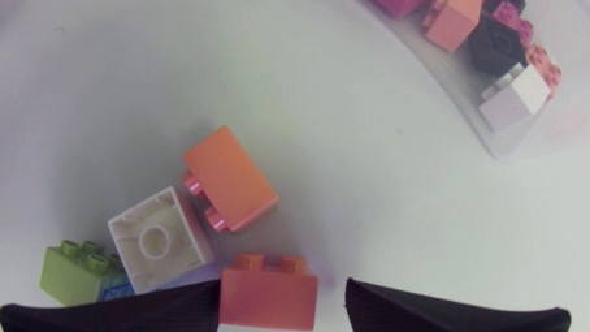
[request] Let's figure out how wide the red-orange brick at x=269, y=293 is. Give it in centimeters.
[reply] approx. 3.1 centimeters
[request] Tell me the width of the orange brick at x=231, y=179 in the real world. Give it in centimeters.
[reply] approx. 2.0 centimeters
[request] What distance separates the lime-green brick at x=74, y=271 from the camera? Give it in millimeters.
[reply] approx. 89 millimeters
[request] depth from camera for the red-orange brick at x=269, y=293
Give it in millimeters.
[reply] approx. 93 millimeters
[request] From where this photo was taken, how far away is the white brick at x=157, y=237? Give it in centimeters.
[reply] approx. 10.4 centimeters
